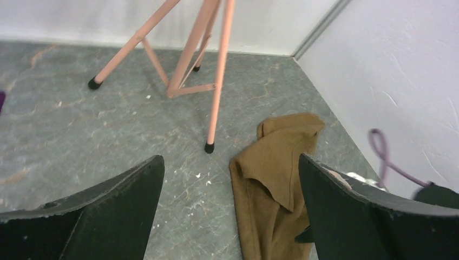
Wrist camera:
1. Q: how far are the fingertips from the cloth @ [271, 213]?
379 millimetres
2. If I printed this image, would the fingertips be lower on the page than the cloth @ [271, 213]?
no
